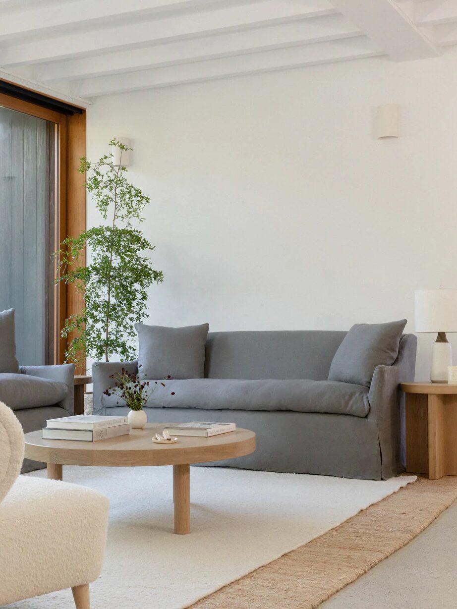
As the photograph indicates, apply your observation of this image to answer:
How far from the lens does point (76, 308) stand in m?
6.66

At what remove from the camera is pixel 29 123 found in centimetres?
638

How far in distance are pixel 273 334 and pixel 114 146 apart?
2.35 metres

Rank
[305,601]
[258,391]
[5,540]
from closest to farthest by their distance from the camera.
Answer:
[5,540] < [305,601] < [258,391]

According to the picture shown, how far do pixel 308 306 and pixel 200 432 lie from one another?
2602mm

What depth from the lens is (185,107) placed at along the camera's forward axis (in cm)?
631

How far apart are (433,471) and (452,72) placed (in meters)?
2.83

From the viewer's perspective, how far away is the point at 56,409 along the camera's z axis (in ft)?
15.5

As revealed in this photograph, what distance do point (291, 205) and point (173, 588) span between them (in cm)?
393

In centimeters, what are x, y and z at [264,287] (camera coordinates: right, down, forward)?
(29, -13, 594)

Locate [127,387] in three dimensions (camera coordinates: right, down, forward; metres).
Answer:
(-0.50, 0.41, 3.66)

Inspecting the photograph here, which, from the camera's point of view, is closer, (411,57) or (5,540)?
(5,540)

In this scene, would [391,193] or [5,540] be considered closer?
[5,540]

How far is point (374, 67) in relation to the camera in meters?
5.56

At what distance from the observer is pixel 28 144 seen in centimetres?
638

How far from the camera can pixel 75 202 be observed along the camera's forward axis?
6.75 metres

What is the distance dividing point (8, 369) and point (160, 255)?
1886 mm

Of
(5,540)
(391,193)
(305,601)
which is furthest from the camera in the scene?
(391,193)

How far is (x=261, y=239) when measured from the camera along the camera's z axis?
19.6ft

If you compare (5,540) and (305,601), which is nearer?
(5,540)

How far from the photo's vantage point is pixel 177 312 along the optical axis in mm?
6277

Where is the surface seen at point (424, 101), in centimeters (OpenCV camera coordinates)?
(142, -147, 538)

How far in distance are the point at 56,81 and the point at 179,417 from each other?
3.25m
